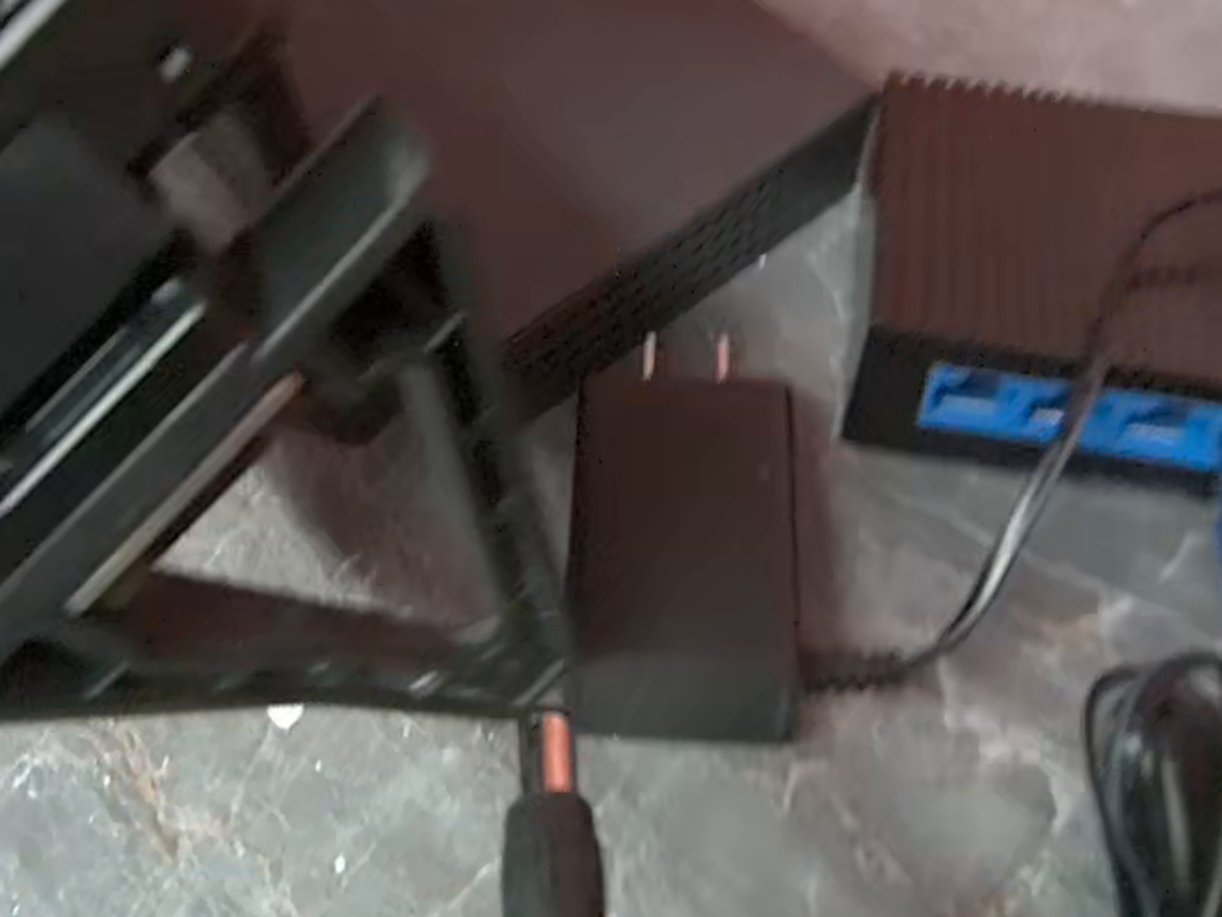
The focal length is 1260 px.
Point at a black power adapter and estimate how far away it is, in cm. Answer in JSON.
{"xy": [679, 439], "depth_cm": 19.6}
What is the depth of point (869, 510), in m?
0.219
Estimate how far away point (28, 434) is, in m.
0.110
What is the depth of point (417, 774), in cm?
19.7
